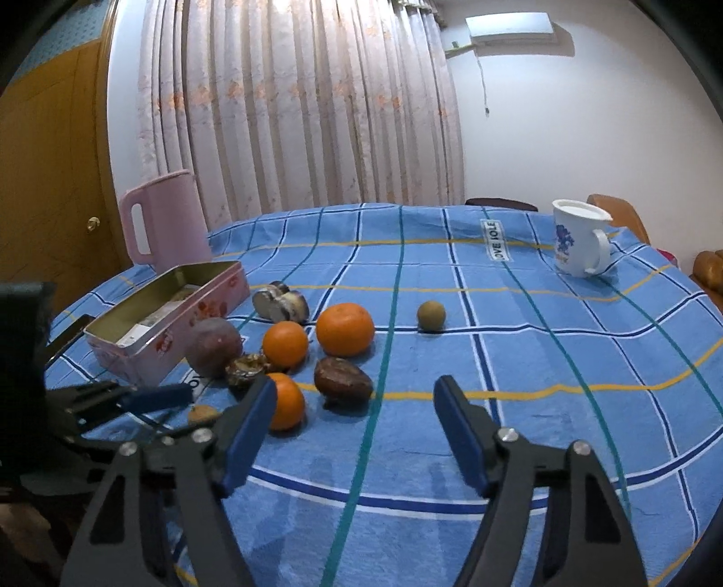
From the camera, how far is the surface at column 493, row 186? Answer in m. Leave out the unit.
2.173
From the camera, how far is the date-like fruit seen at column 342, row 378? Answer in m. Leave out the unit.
0.163
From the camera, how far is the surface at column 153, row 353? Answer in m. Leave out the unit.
0.205
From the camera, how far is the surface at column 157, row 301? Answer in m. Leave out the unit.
0.346
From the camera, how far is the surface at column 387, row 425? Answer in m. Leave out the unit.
0.155
